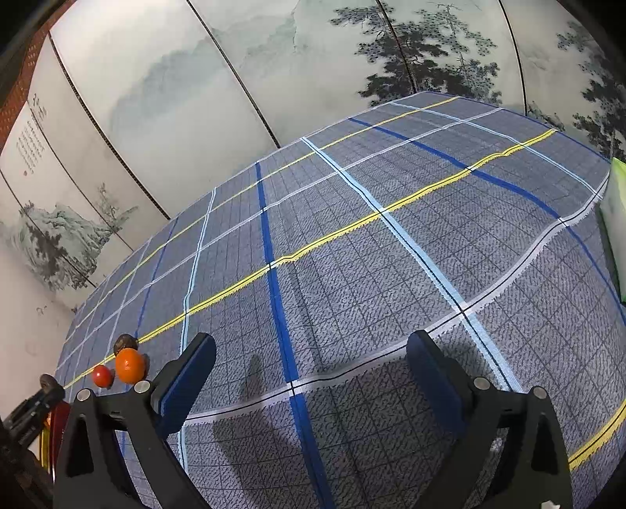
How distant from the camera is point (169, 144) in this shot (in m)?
0.64

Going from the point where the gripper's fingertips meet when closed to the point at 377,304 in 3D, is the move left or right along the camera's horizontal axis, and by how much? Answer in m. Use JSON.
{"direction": "right", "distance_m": 0.039}

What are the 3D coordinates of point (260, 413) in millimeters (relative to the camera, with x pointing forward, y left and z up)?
(122, 30, -87)

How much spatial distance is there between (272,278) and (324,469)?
0.14 m

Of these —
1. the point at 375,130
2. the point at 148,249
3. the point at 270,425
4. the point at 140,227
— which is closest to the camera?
the point at 270,425

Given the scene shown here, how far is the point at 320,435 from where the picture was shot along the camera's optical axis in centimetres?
10.1

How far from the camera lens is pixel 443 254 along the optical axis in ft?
0.46

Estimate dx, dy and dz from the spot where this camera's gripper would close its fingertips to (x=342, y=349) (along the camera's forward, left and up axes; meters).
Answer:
(0.001, -0.017, -0.010)

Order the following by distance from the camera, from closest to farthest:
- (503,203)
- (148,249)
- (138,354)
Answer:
1. (503,203)
2. (138,354)
3. (148,249)

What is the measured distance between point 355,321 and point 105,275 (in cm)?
163.3

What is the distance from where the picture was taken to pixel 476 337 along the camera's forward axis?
0.323ft

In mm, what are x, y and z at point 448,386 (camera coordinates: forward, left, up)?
(63, -45, -39)

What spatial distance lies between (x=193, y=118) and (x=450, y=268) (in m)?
0.82

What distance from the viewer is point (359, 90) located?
591mm

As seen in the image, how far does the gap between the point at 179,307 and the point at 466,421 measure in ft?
0.86

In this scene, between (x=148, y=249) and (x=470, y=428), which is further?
(x=148, y=249)

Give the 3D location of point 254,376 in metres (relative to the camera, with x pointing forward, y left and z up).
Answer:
(0.141, 0.036, -0.071)

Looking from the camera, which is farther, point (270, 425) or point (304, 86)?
point (304, 86)

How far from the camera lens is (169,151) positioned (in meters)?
0.65

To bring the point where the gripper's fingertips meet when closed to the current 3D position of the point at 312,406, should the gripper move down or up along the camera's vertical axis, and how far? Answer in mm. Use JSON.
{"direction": "down", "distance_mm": 38}

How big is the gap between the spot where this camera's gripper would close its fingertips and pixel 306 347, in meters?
0.02

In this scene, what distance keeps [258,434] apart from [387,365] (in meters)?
0.08

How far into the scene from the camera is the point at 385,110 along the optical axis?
0.39 m

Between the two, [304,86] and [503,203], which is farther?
[304,86]

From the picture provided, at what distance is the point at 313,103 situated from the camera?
0.64 m

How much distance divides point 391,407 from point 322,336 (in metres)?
0.06

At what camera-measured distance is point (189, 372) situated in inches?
3.02
